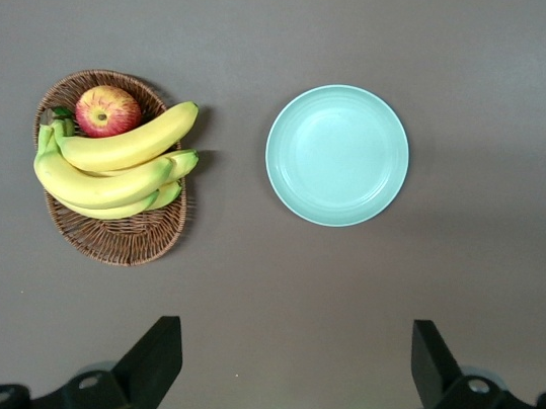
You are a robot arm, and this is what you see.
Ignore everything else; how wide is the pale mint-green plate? Edge to edge, the pale mint-green plate spans 7.9 in.
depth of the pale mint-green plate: The scene depth at the pale mint-green plate is 22.3 in.
